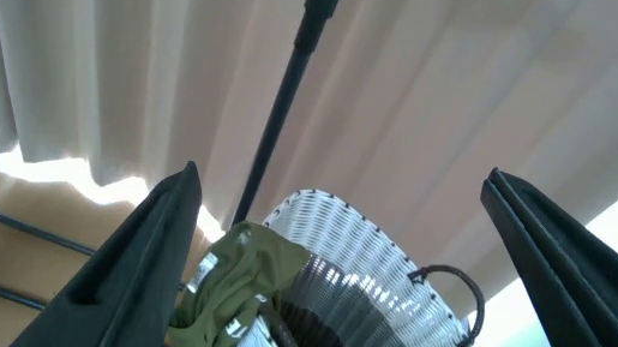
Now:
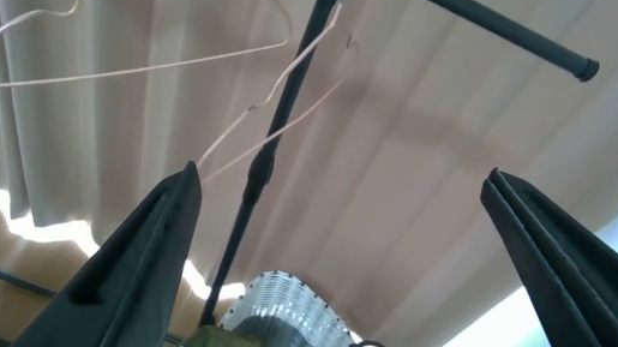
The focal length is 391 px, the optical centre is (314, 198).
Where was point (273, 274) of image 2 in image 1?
[310, 193]
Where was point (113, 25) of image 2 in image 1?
out of view
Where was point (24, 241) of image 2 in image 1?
[12, 179]
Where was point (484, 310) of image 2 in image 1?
hidden
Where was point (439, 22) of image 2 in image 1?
out of view
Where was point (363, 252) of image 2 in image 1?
[401, 190]
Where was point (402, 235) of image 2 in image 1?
[449, 167]
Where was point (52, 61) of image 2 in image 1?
out of view
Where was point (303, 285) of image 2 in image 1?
[347, 206]
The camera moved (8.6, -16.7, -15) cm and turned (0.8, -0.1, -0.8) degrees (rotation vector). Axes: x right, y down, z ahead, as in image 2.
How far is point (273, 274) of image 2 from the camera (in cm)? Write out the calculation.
In image 1: (310, 193)
Lens distortion: small
With the camera's turn undone = (310, 193) rotated by (-0.8, 0.1, 0.8) degrees = (311, 198)
Parallax in y = 198 − 274 = -76 px
Pixels from centre = 198 − 198 = 0 px
Depth = (focal length × move down − pixels from centre × move ahead) / parallax = (391 × (-16.7) − 0 × (-15)) / (-76) = (-6529.7 − 0) / (-76) = -6529.7 / (-76) = 85.9 cm
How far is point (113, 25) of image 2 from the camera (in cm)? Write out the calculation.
In image 1: out of view, so can't triangulate
Estimated depth ≈ 77.2 cm
